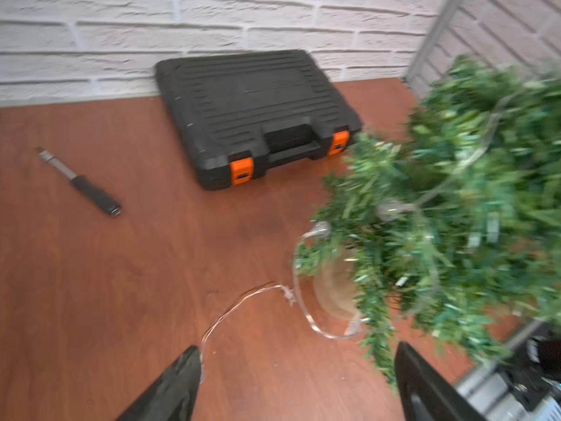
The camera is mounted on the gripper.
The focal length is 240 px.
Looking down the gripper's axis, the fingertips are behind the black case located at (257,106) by 43 cm.
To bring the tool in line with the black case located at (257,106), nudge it left.
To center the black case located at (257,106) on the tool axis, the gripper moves 8 cm to the left and 6 cm up.
